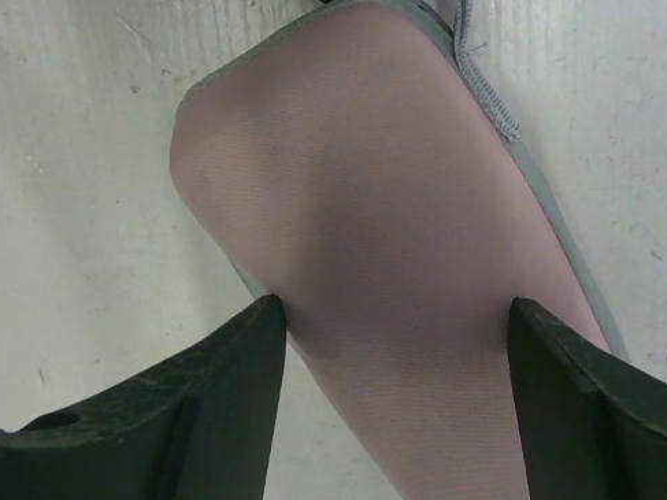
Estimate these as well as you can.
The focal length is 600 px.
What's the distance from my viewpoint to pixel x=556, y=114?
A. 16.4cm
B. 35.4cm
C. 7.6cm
A. 16.4cm
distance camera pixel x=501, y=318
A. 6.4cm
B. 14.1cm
B. 14.1cm
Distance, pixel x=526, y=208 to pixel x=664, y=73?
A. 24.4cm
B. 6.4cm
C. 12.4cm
B. 6.4cm
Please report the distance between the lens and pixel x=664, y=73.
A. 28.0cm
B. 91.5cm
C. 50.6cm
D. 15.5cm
D. 15.5cm
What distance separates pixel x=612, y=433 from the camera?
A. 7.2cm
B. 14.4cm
A. 7.2cm
